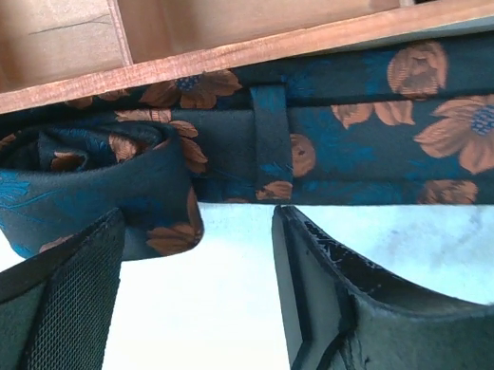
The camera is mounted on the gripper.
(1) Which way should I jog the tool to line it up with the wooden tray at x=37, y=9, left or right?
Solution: left
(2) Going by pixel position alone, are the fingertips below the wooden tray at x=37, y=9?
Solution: yes
